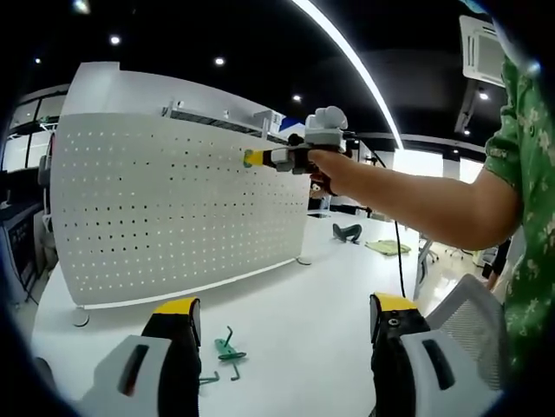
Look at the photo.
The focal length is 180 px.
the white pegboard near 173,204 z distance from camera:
311 mm.
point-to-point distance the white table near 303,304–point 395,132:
4506 mm.
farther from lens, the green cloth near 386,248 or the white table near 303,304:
The green cloth.
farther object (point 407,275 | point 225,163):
Point 407,275.
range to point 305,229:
1110 mm.
